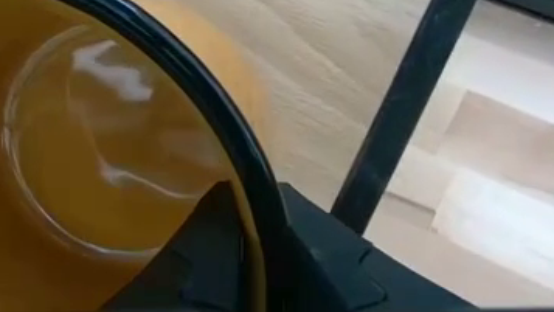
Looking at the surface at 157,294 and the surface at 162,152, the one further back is the surface at 162,152.
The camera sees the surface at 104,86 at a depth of 0.136 m.
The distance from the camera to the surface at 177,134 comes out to 0.138 m.
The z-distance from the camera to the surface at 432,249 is 0.328 m.
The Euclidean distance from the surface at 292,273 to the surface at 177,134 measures 0.064 m.
